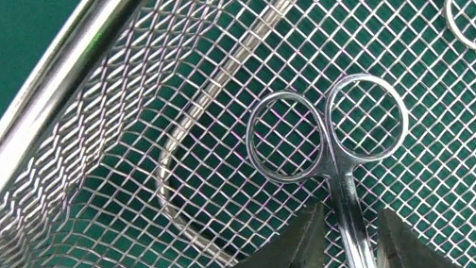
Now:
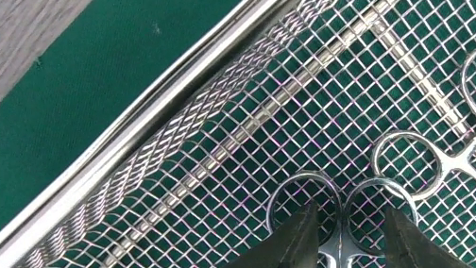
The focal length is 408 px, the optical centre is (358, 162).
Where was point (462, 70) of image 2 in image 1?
out of view
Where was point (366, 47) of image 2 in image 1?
out of view
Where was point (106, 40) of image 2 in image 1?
out of view
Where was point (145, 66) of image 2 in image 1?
out of view
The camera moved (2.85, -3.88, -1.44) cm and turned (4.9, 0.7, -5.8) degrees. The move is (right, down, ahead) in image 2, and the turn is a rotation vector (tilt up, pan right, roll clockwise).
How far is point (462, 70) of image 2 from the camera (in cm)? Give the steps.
In image 1: out of view, so can't triangulate
Depth ≈ 14.2 cm
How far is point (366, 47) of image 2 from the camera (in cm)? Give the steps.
In image 1: out of view, so can't triangulate
Depth ≈ 14.1 cm
